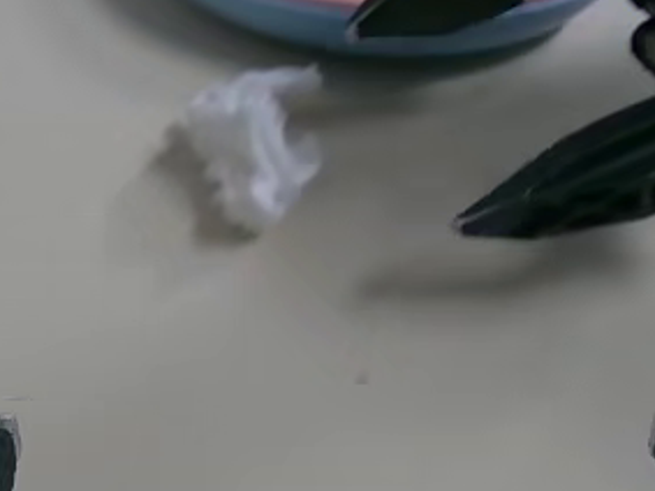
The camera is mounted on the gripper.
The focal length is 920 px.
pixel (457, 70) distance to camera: 12.6in
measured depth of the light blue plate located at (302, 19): 12.0in
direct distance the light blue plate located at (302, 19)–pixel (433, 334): 5.0in
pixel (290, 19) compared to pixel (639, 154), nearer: pixel (639, 154)
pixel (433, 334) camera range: 8.9in
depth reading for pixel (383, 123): 11.5in
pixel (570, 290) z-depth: 9.6in
